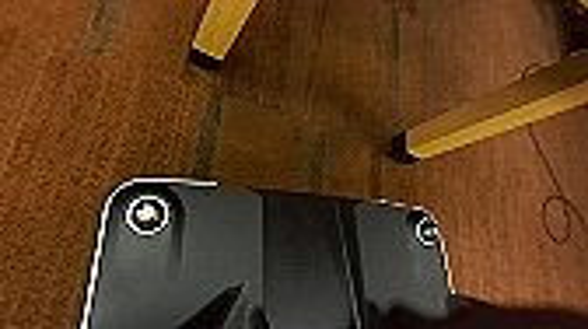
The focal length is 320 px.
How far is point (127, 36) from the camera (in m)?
0.779
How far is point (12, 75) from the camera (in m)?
0.659
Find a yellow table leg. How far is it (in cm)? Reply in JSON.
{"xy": [551, 92], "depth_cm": 72.0}
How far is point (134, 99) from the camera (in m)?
0.752
